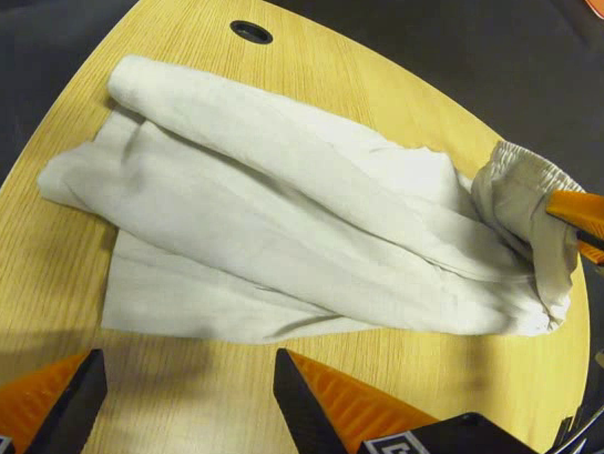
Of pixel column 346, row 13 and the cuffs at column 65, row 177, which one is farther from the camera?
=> Pixel column 346, row 13 is farther.
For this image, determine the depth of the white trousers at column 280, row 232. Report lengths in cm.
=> 23.3 centimeters or so.
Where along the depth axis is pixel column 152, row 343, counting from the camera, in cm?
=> Approximately 16.0 centimeters.
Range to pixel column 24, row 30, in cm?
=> 27.9 centimeters, roughly.
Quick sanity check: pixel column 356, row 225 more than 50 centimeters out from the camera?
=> No.
